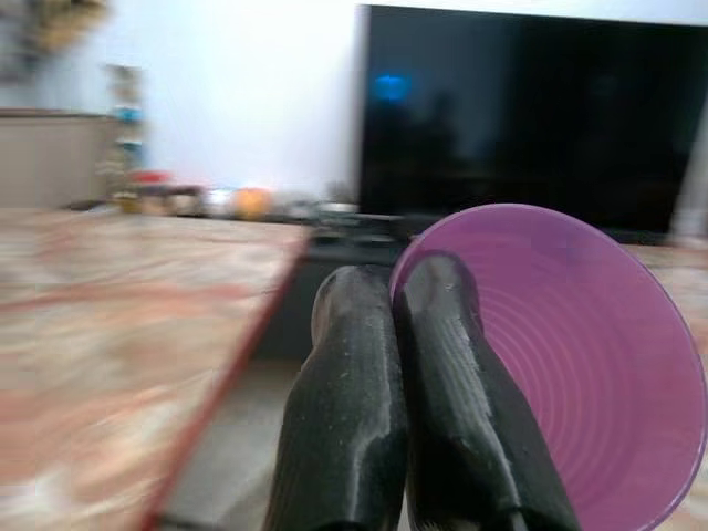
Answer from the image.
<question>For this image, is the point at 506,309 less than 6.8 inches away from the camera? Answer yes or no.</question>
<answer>Yes.</answer>
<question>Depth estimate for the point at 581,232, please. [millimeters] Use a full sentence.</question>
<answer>The depth of the point at 581,232 is 112 millimeters.</answer>
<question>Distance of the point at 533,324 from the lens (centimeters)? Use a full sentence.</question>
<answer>The point at 533,324 appears at a camera distance of 12.7 centimeters.</answer>
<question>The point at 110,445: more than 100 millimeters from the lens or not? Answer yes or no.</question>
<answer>Yes.</answer>
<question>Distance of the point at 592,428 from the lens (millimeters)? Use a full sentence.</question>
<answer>The point at 592,428 is at a depth of 110 millimeters.</answer>
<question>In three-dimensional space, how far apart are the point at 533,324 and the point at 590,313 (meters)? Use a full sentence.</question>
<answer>The 3D distance between the point at 533,324 and the point at 590,313 comes to 0.015 meters.</answer>
